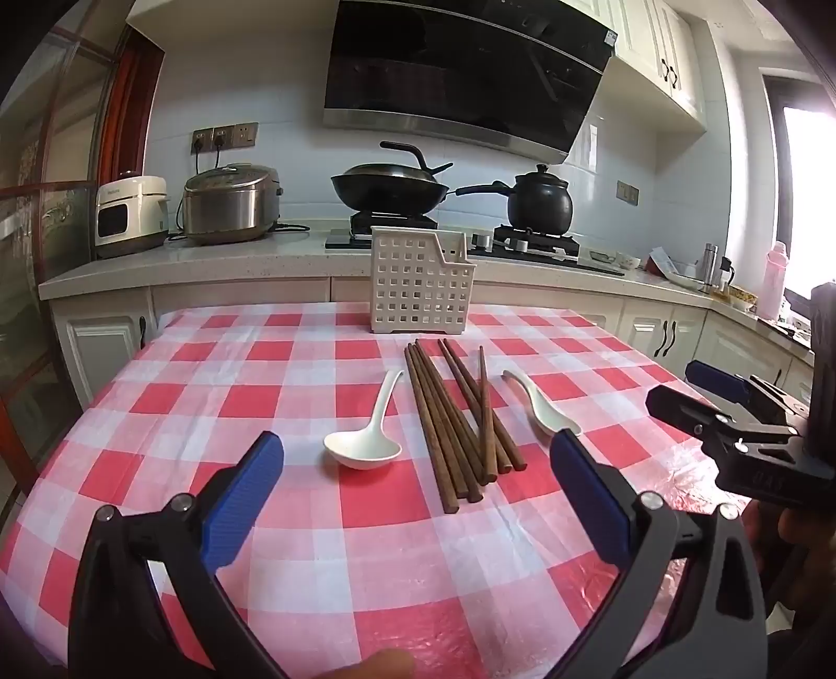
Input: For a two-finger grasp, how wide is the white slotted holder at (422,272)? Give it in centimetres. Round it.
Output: approximately 14 centimetres
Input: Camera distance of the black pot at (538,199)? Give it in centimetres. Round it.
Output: approximately 83 centimetres
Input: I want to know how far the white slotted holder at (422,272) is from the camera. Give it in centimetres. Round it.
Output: approximately 44 centimetres
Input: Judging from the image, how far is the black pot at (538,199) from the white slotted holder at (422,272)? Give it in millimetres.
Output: approximately 617 millimetres
